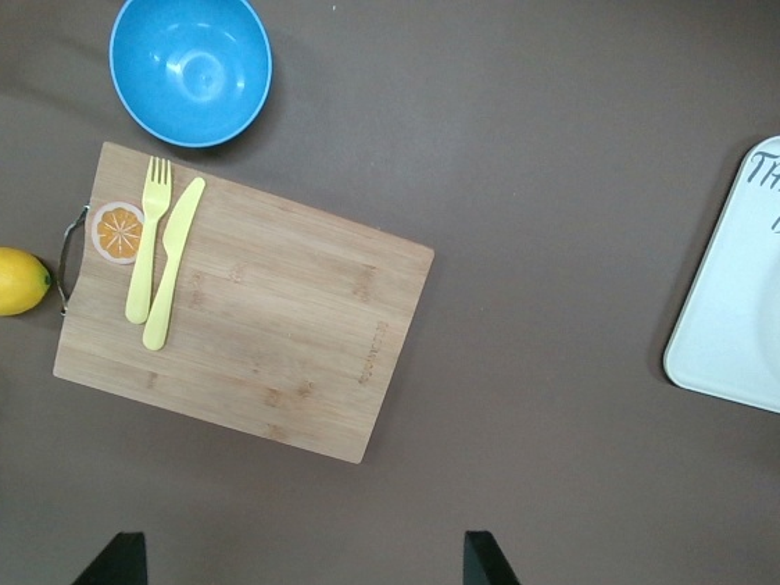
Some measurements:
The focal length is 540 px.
**How far forward must the end effector still travel before its fingertips draw level with the orange located at (118, 221)?**
About 0.352 m along the axis.

**If the gripper moves 0.23 m in the direction it points, is it still short of the yellow knife, or not?**
yes

**In the left-right direction, how far is the orange located at (118, 221) from the fingers?**
Around 0.199 m left.

**left or right of the gripper, the yellow knife?**
Confirmed: left.

**How far do you have to raise or lower the gripper, in its own frame, to point straight at the orange located at (118, 221)?**
Jog 0.143 m up.

